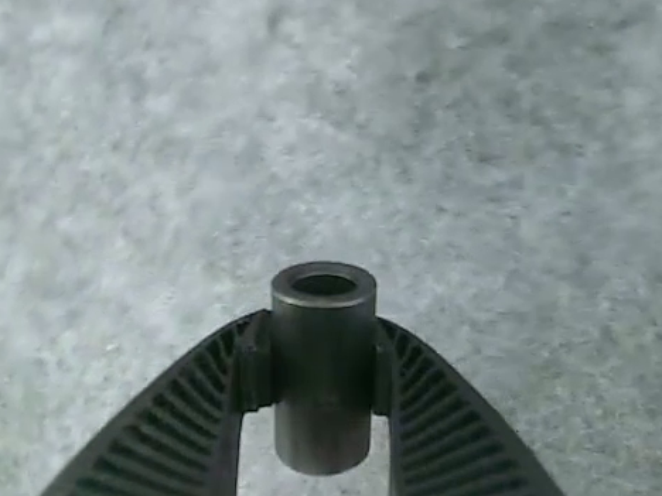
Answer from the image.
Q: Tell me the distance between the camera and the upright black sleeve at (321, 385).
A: around 12.1 centimetres
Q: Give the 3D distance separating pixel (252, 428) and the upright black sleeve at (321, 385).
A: around 10.8 centimetres
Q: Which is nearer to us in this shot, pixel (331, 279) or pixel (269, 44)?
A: pixel (331, 279)
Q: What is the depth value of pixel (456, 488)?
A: around 8.8 centimetres
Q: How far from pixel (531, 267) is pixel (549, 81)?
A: around 5.8 centimetres
